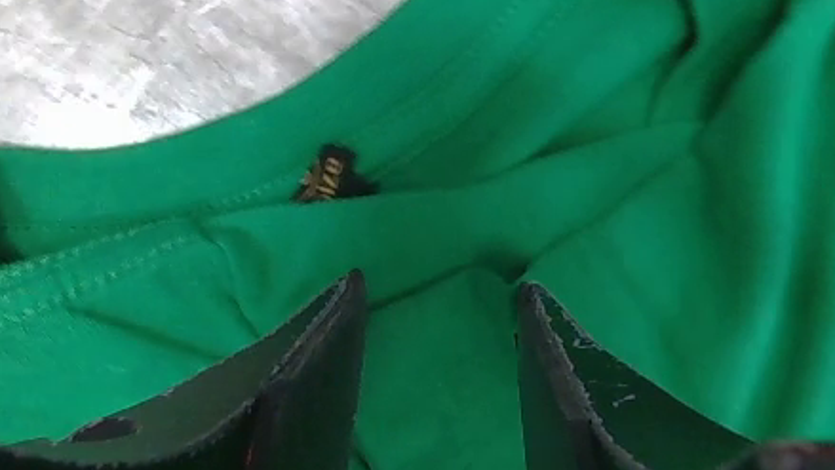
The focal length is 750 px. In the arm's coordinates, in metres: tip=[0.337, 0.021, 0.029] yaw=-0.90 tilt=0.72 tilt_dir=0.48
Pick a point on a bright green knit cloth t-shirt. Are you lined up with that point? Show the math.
Bright green knit cloth t-shirt: at (689, 94)
Where the gripper would land if it went straight down: (432, 280)
Gap right in the image ~ 0.055 m
Gap up in the image ~ 0.041 m
Image right, in the arm's axes = (cos(yaw), sin(yaw)) = (cos(-0.90), sin(-0.90)) = (0.622, -0.783)
Image up, in the arm's axes = (-sin(yaw), cos(yaw)) = (0.783, 0.622)
Move = gap right * image right + gap up * image up = 0.055 * (0.622, -0.783) + 0.041 * (0.783, 0.622) = (0.066, -0.018) m
New position = tip + move = (0.337, 0.021) + (0.066, -0.018) = (0.403, 0.003) m
Distance to move = sqrt(0.066**2 + (-0.018)**2) = 0.068 m
Lined up (within 0.02 m)? 0.068 >= 0.02, so no
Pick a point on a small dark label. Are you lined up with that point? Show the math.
Small dark label: at (330, 179)
Where the gripper would land if it went straight down: (432, 280)
Gap right in the image ~ -0.022 m
Gap up in the image ~ 0.022 m
Image right, in the arm's axes = (cos(yaw), sin(yaw)) = (cos(-0.90), sin(-0.90)) = (0.622, -0.783)
Image up, in the arm's axes = (-sin(yaw), cos(yaw)) = (0.783, 0.622)
Move = gap right * image right + gap up * image up = -0.022 * (0.622, -0.783) + 0.022 * (0.783, 0.622) = (0.004, 0.031) m
New position = tip + move = (0.337, 0.021) + (0.004, 0.031) = (0.341, 0.052) m
Distance to move = sqrt(0.004**2 + 0.031**2) = 0.031 m
Lined up (within 0.02 m)? 0.031 >= 0.02, so no
